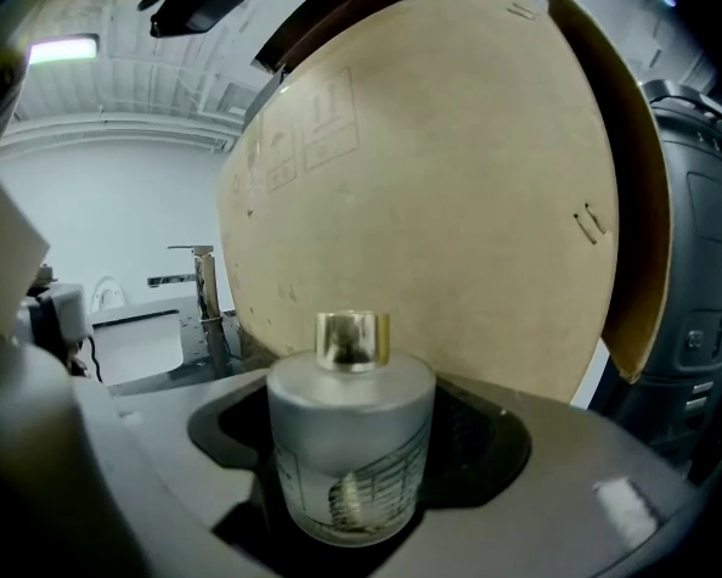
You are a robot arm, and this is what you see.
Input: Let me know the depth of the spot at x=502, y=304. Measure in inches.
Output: 3.1 in
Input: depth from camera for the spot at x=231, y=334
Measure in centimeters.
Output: 29.7 cm
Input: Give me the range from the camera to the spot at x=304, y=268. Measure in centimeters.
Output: 15.3 cm
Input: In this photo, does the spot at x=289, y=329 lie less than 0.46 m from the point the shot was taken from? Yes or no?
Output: yes
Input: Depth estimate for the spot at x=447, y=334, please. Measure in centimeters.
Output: 9.8 cm
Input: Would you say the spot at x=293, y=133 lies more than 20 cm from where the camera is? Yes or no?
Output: no
